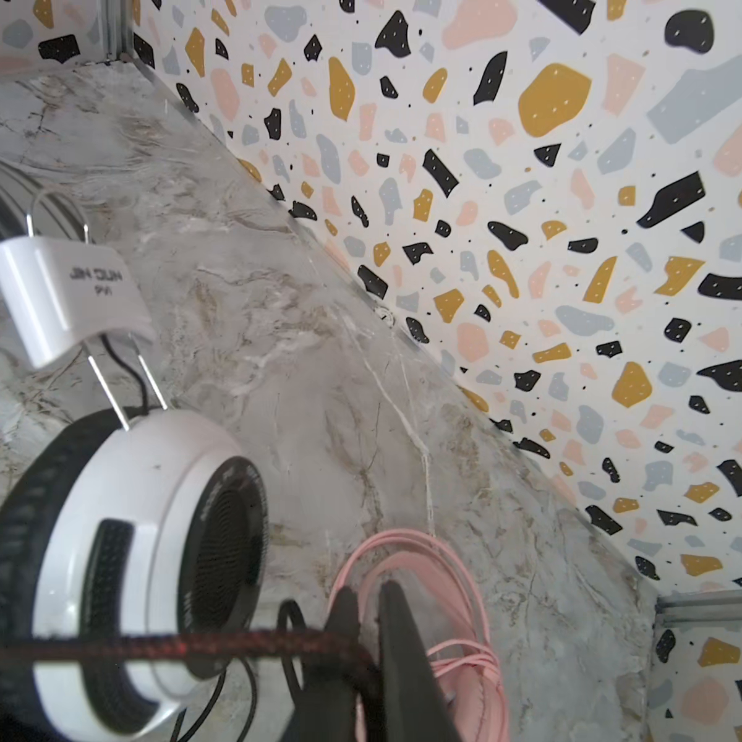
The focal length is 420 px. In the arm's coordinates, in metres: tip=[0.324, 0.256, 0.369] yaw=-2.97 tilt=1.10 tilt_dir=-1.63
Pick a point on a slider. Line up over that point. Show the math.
Slider: at (68, 302)
Going straight down, the gripper lands at: (195, 648)
Gap right in the picture ~ -0.086 m
Gap up in the picture ~ 0.074 m
Picture right, in the arm's axes = (cos(yaw), sin(yaw)) = (cos(-2.97), sin(-2.97)) = (-0.985, -0.171)
Picture up, in the arm's axes = (-sin(yaw), cos(yaw)) = (0.171, -0.985)
Move = gap right * picture right + gap up * picture up = -0.086 * (-0.985, -0.171) + 0.074 * (0.171, -0.985) = (0.097, -0.058) m
Goal = tip + move = (0.324, 0.256) + (0.097, -0.058) = (0.421, 0.198) m
Distance to move = sqrt(0.097**2 + (-0.058)**2) = 0.113 m
Lined up to begin with (within 0.02 m)? 0.113 >= 0.02, so no
